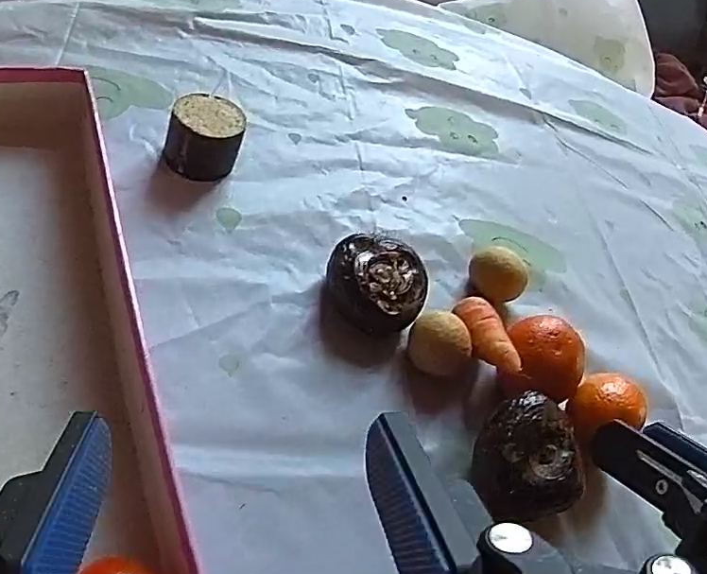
Input: Which is at less depth: pixel (195, 434) or pixel (191, 314)?
Output: Pixel (195, 434)
Input: camera to pixel (651, 458) distance pls
Answer in cm.
Output: 18.2 centimeters
Input: Please report the distance between the lens and pixel (376, 257). Answer in cm.
Output: 23.6 centimeters
Input: Find the depth of pixel (134, 326). Answer in cm.
Output: 16.4 centimeters
Input: Identify the one closer to the camera: pixel (332, 502) or pixel (545, 165).
Output: Pixel (332, 502)
